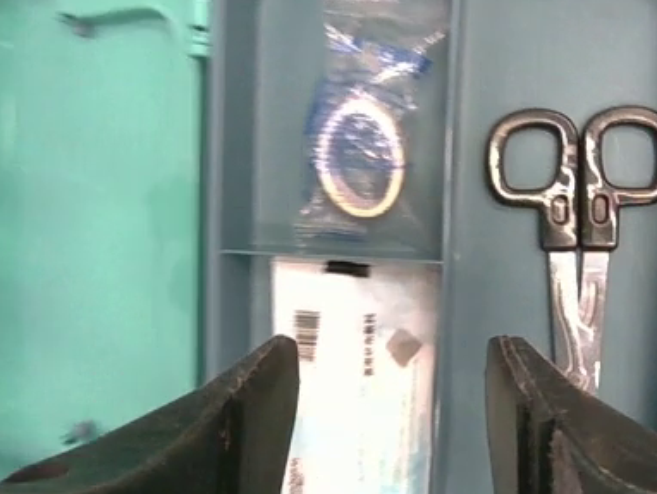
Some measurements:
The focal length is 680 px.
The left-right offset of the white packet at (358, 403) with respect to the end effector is 1.6 cm to the left.
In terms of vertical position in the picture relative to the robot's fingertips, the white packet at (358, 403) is further down.
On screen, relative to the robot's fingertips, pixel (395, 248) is higher.
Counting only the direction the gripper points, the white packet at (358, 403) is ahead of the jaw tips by 3.4 cm.
